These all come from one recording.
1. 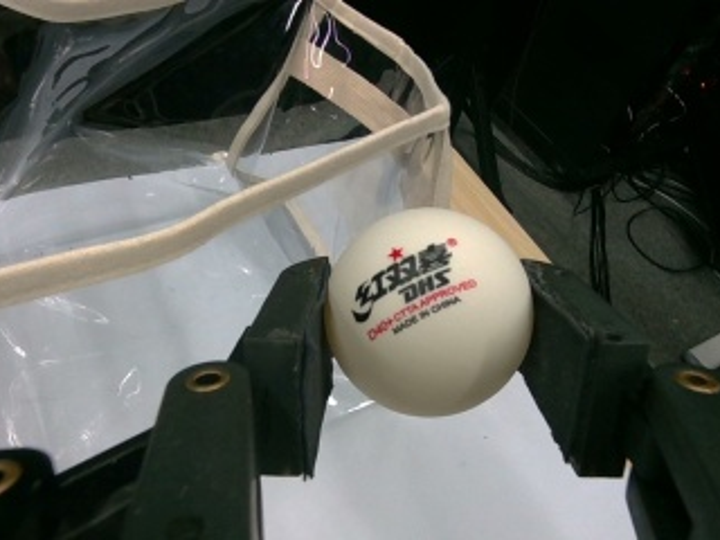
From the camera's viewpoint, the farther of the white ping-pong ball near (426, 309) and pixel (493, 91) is pixel (493, 91).
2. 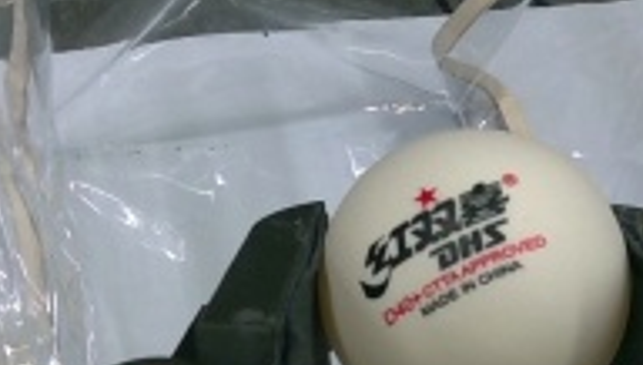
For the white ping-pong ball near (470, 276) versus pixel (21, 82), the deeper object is pixel (21, 82).
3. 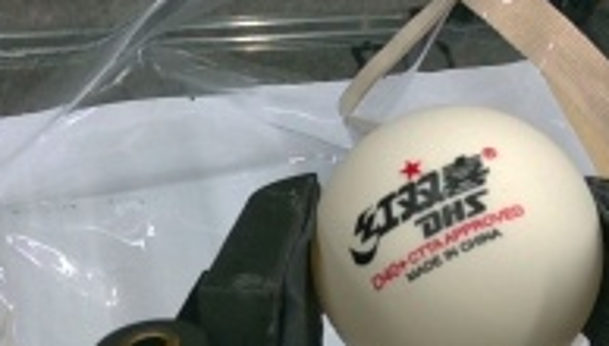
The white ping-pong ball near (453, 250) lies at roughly 8.2 centimeters from the camera.
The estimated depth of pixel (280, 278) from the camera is 7.6 centimeters.
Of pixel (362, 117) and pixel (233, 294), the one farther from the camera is pixel (362, 117).
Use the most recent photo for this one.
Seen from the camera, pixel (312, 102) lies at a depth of 42.8 centimeters.
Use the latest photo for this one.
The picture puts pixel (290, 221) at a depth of 9.1 centimeters.
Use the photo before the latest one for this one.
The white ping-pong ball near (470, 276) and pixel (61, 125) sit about 31.4 centimeters from each other.
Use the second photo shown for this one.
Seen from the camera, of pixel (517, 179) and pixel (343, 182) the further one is pixel (343, 182).
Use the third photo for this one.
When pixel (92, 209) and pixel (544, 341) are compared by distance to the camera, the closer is pixel (544, 341).
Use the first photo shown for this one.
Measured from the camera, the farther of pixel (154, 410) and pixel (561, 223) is pixel (561, 223).
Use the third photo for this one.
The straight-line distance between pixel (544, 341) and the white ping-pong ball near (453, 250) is 1.7 centimeters.
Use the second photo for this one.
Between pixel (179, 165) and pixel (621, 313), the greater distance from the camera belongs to pixel (179, 165).
